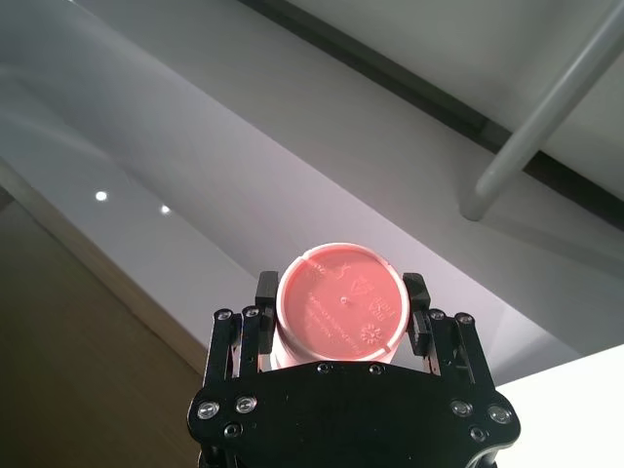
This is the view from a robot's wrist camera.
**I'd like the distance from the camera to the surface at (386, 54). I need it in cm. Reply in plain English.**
Maybe 90.6 cm.

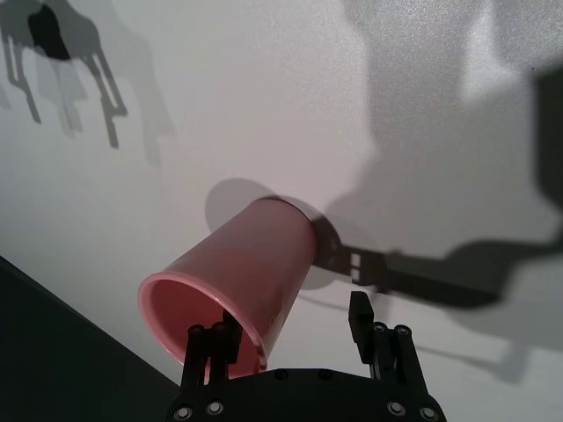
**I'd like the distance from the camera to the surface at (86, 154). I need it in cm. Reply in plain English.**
Maybe 26.4 cm.

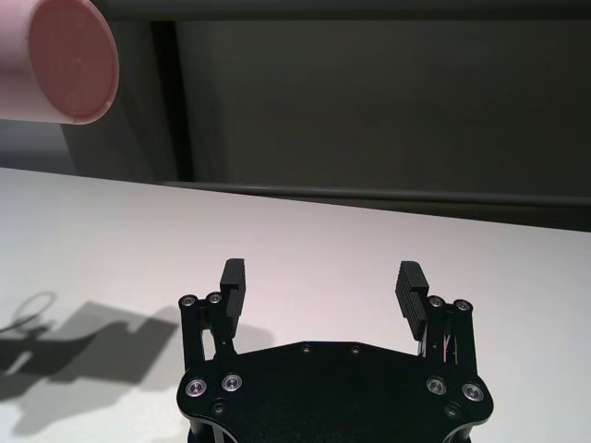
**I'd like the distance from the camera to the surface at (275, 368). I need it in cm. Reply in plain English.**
Maybe 11.0 cm.

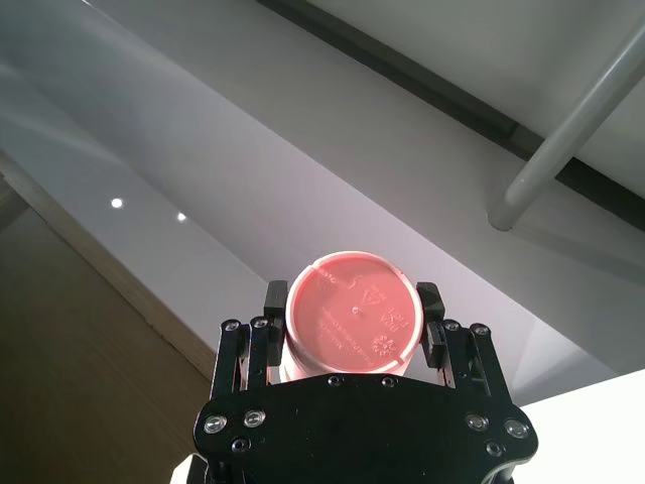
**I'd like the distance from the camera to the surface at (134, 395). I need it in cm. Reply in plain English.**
Maybe 102.8 cm.

